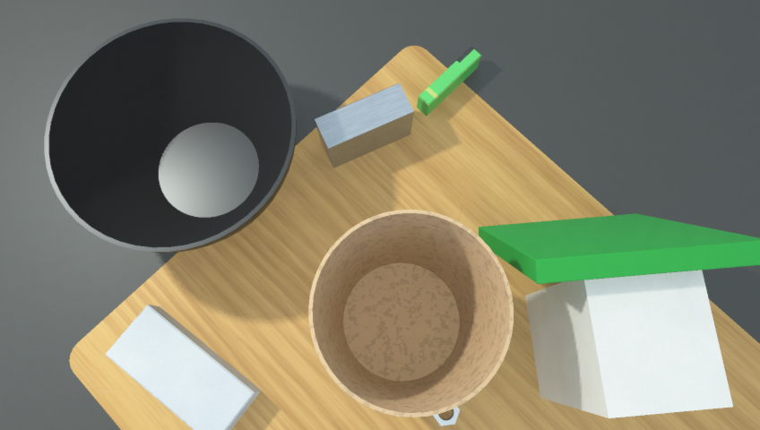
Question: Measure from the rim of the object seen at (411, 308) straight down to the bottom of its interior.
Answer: 0.11 metres

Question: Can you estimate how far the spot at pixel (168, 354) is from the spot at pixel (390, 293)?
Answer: 0.15 metres

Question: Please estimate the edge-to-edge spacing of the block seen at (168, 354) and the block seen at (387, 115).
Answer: 0.15 metres

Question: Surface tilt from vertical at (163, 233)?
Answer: 29°

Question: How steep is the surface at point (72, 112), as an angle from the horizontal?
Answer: 75°

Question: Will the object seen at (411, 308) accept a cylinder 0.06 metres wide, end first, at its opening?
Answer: yes

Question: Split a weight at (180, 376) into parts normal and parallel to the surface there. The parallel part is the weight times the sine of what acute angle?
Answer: 0°

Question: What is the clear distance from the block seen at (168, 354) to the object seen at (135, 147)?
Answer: 0.04 metres

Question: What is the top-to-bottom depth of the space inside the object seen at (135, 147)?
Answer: 0.07 metres

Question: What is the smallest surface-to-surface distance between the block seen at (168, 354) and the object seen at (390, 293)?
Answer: 0.06 metres

